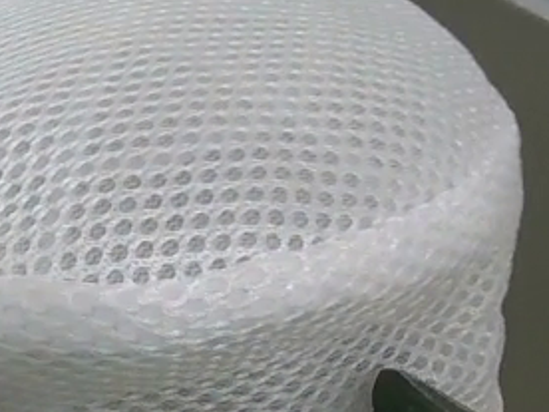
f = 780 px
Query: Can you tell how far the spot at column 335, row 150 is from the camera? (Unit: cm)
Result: 14.6
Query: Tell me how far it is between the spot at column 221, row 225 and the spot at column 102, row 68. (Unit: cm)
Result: 5.0
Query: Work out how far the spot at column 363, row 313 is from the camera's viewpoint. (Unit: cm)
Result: 13.7
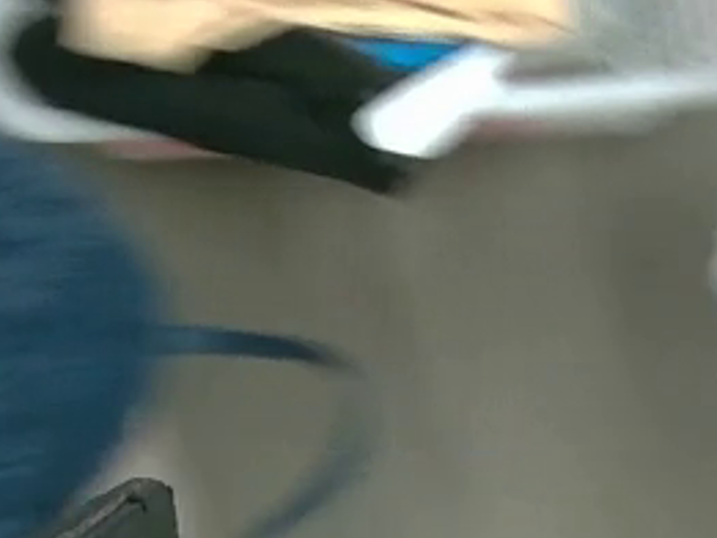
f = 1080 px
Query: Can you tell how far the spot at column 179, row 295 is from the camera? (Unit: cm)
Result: 52.2
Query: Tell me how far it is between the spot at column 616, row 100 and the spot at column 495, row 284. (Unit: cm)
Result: 11.9
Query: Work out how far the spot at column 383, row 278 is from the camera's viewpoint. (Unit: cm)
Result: 52.9
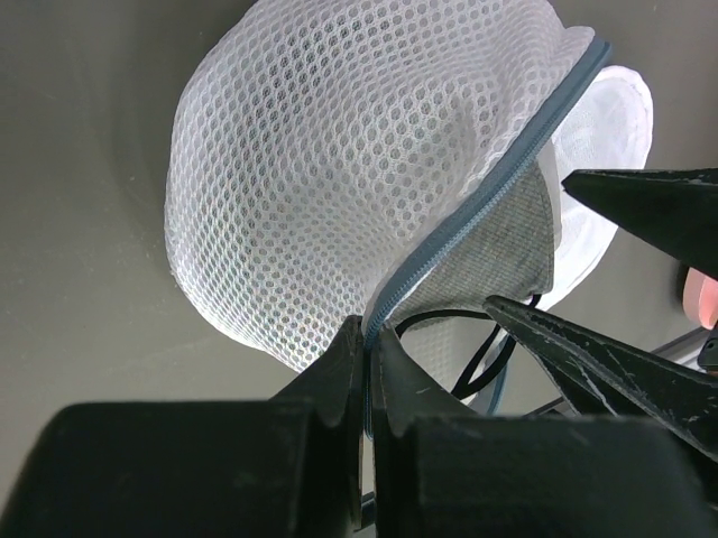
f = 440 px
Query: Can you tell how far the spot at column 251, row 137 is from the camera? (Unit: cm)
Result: 13.8
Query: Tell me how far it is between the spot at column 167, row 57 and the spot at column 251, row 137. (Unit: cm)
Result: 5.9
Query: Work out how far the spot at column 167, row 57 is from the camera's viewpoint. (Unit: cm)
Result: 16.3
